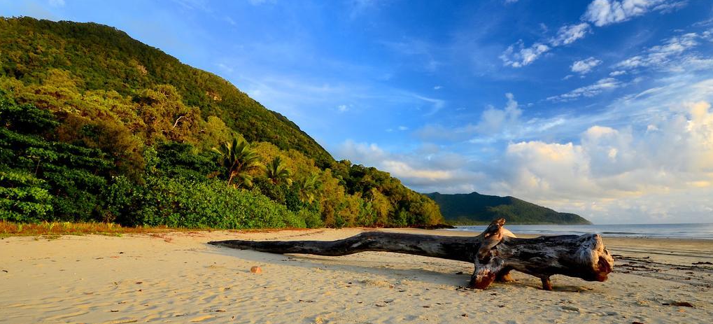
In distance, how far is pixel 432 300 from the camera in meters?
5.14

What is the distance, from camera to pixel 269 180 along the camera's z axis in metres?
34.1

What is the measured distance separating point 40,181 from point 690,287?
21040 millimetres

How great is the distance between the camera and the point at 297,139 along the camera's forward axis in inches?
2929

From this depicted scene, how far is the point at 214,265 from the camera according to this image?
806cm

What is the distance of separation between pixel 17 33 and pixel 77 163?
52018 mm

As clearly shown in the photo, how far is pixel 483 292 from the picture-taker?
19.8ft

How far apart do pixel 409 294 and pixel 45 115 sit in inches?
778

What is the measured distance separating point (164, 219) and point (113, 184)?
2.81 meters

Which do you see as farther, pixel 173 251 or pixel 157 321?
pixel 173 251

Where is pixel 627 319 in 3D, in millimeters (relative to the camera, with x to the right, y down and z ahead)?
(3225, 1867, 4125)

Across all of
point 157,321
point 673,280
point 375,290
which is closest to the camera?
point 157,321

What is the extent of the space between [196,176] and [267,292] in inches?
839

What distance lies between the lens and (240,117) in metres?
67.9

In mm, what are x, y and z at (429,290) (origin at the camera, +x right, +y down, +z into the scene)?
(1235, 2146, 6036)

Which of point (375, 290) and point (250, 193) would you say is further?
point (250, 193)

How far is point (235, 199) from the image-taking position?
22.2 meters

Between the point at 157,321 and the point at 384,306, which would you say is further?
the point at 384,306

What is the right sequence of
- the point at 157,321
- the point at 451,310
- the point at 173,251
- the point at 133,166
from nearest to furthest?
the point at 157,321
the point at 451,310
the point at 173,251
the point at 133,166

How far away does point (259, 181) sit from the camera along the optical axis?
33584 mm

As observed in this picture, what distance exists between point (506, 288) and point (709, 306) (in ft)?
9.06

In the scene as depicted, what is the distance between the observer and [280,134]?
229 feet

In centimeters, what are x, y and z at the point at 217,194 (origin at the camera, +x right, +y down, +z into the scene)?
(-777, 185, 2097)
